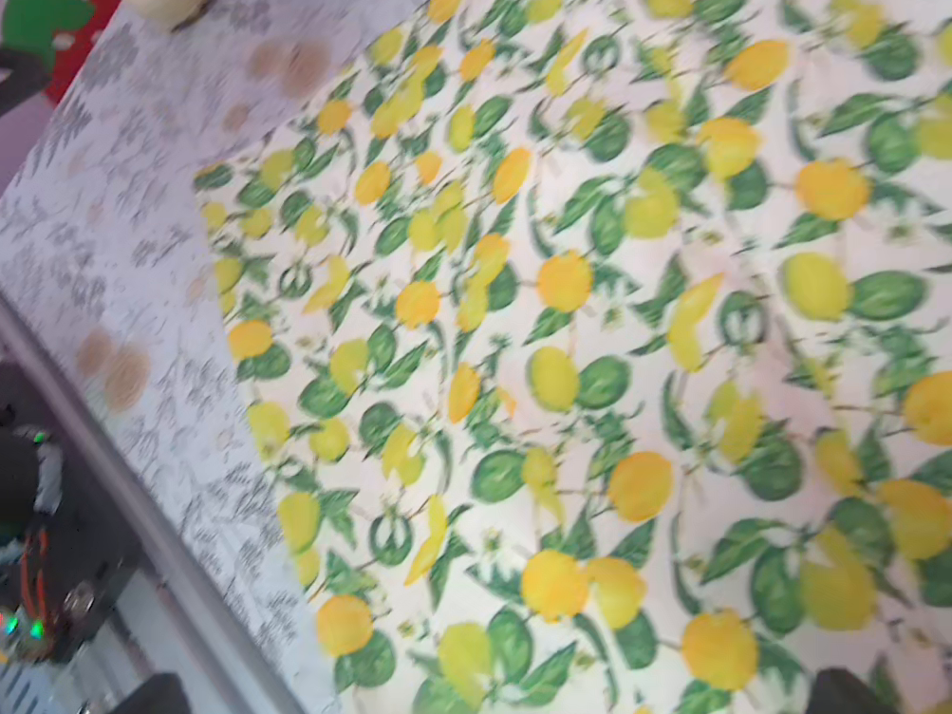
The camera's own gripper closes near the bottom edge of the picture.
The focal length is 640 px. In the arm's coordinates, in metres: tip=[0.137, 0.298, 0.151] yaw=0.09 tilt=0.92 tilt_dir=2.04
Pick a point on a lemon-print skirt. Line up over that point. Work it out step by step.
Lemon-print skirt: pixel (818, 288)
Spot straight below the gripper: (676, 652)
Error right in the image ≈ 0.061 m
Error up in the image ≈ 0.112 m
Image right, in the arm's axes = (cos(yaw), sin(yaw)) = (cos(0.09), sin(0.09)) = (0.996, 0.090)
Image up, in the arm's axes = (-sin(yaw), cos(yaw)) = (-0.090, 0.996)
Move = error right × image right + error up × image up = 0.061 × (0.996, 0.090) + 0.112 × (-0.090, 0.996) = (0.051, 0.117) m
New position = tip + move = (0.137, 0.298) + (0.051, 0.117) = (0.188, 0.415) m
Distance to move = √(0.051² + 0.117²) = 0.128 m
Lined up before moving (within 0.02 m)? 0.128 ≥ 0.02, so no
